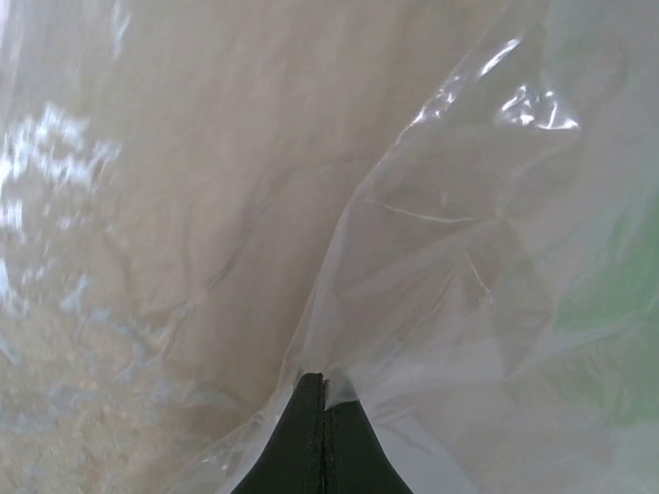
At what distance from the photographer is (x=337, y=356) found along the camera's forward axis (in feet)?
0.43

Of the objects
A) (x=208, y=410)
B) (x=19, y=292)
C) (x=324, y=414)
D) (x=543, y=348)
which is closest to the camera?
(x=324, y=414)

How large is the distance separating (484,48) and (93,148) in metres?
0.11

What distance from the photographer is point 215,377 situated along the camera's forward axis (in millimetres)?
123

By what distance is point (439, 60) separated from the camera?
121 mm

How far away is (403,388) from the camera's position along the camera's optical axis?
5.52 inches

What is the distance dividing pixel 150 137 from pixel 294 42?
0.139ft

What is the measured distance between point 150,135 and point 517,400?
0.15m

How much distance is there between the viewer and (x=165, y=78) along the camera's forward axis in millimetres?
101

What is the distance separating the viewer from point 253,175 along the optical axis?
4.44 inches

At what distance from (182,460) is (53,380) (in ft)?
0.14

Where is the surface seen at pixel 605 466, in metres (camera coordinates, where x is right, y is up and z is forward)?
(0.117, -0.093, 0.186)

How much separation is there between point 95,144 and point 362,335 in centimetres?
8.7

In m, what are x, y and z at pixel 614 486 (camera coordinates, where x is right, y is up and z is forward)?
(0.124, -0.105, 0.192)

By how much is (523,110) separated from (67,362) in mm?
145

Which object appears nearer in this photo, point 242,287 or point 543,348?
point 242,287

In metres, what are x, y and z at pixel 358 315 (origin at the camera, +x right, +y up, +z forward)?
(0.009, -0.020, 0.129)

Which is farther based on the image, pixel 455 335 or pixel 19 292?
pixel 455 335

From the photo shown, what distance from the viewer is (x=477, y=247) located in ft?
0.44

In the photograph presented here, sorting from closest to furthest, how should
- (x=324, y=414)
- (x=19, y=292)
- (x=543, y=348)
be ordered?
(x=324, y=414) → (x=19, y=292) → (x=543, y=348)

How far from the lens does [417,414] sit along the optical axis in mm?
147

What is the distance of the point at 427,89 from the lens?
0.12 m

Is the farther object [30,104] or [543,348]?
[543,348]
